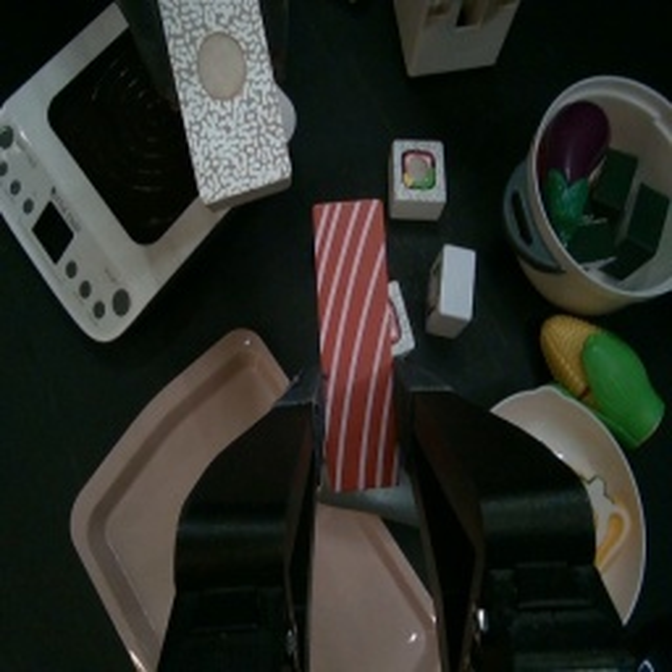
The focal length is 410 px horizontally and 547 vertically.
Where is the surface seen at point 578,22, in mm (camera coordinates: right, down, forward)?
(196, -190, 332)

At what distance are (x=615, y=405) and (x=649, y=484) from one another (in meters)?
0.057

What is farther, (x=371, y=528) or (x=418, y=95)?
(x=418, y=95)

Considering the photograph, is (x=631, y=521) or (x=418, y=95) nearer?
(x=631, y=521)

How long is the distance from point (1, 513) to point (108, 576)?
75 millimetres

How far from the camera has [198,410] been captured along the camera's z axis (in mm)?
259

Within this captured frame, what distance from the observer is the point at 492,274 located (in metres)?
0.287

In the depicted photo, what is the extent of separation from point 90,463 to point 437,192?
0.837ft

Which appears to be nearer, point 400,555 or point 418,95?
point 400,555

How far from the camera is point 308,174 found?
0.968 ft

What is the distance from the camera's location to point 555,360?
26.1 centimetres

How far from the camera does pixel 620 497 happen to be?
0.794ft

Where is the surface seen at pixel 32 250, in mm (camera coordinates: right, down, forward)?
(-193, -40, 258)

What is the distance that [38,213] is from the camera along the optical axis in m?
0.258

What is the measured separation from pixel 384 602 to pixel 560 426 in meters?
0.136

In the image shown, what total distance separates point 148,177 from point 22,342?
114mm

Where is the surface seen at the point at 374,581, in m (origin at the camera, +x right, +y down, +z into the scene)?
(0.022, 0.113, 0.249)

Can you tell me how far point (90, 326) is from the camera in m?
0.252

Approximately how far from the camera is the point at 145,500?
249mm

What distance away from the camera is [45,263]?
257 millimetres

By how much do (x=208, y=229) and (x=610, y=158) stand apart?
0.849 feet
